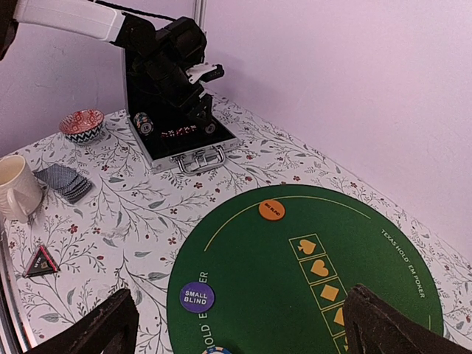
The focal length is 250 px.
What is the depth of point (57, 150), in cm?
50.3
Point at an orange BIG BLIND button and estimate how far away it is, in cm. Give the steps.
Pixel: (271, 209)
Opposite edges: (259, 210), (285, 210)
Span in the image = 285 − 259 = 26 px
Real span ≈ 4.8 cm
Distance from the camera = focal length × real span / span in the image = 250 × 4.8 / 26 = 46.2 cm
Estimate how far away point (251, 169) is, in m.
0.541
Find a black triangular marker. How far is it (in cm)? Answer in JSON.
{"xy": [41, 265], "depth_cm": 29.0}
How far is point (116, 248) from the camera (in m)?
0.351
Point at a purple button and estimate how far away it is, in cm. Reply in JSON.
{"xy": [197, 295], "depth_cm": 31.3}
